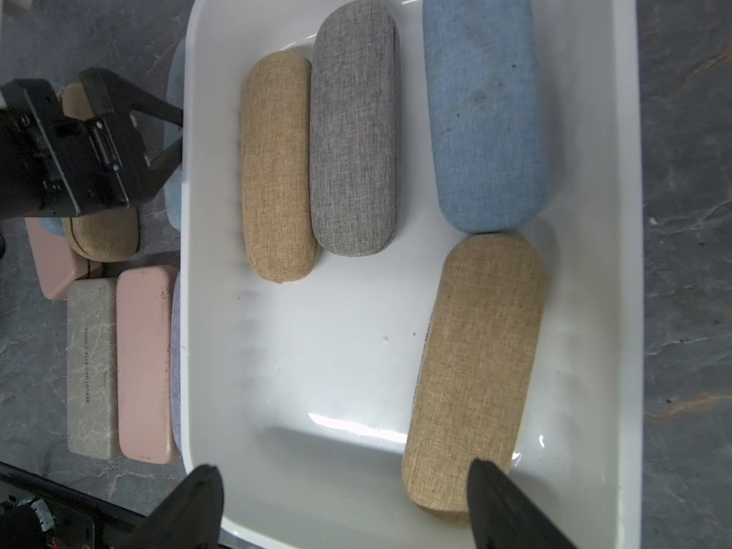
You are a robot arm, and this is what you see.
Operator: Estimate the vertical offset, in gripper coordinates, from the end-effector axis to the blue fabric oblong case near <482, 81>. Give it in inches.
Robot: 3.9 in up
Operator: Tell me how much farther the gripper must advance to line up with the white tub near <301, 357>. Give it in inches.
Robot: Approximately 6.2 in
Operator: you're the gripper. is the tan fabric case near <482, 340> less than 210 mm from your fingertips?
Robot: Yes
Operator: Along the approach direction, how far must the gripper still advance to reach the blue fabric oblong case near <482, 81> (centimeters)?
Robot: Approximately 15.8 cm
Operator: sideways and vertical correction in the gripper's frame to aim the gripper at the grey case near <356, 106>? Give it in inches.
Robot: 0.2 in right, then 3.4 in up
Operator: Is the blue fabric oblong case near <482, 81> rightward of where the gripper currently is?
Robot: Yes
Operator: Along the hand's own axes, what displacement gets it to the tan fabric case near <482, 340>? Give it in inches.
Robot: 3.0 in right, then 0.9 in down, then 3.8 in forward
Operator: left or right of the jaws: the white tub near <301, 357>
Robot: Left
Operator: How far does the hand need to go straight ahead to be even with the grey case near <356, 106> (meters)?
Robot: Approximately 0.182 m
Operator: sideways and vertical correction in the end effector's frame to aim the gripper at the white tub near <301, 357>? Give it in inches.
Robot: 1.4 in left, then 3.2 in down
